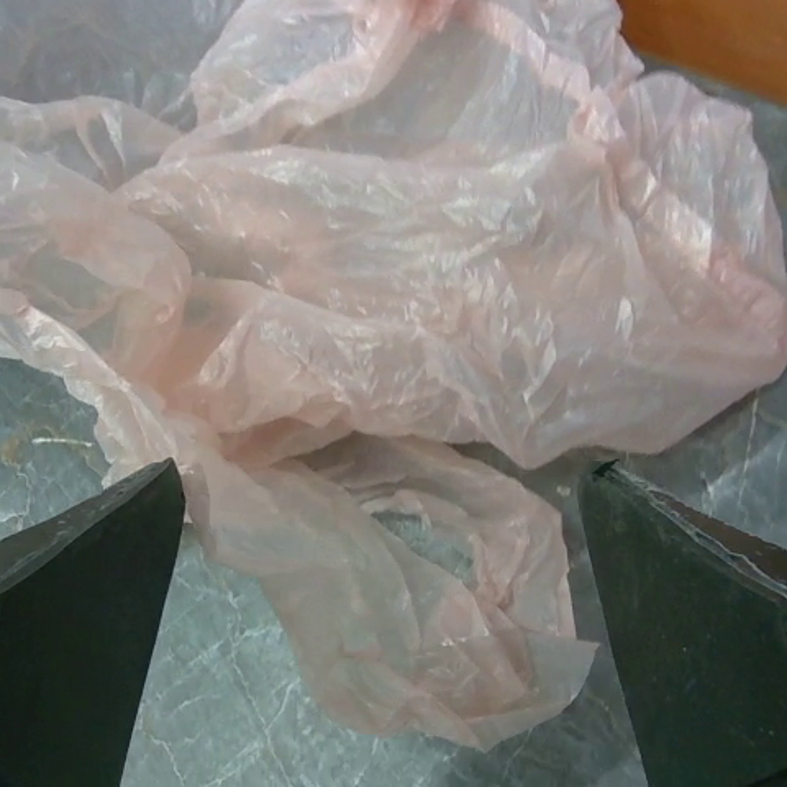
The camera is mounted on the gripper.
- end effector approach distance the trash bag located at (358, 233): 70 millimeters
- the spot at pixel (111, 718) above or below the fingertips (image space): below
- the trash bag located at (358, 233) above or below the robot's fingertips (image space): above
